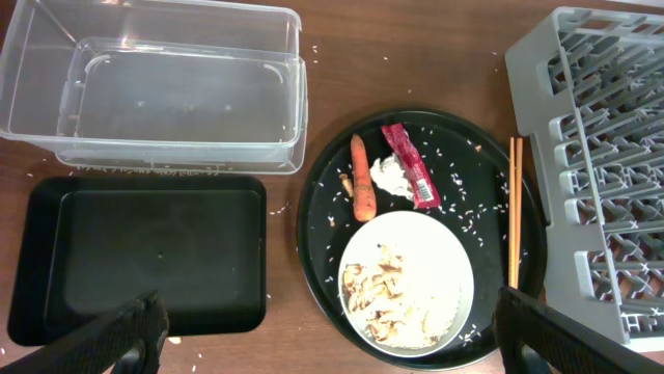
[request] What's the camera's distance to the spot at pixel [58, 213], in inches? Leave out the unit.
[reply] 16.5
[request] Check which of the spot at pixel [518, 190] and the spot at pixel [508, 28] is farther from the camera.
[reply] spot at pixel [508, 28]
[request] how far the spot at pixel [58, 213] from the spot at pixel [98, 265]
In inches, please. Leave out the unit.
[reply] 3.3
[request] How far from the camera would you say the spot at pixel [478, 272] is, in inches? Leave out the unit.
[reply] 19.0
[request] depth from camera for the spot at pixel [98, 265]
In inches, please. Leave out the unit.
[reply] 16.3
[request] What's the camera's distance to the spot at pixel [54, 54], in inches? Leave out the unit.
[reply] 16.9
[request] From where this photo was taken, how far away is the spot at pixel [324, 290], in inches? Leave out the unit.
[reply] 17.4
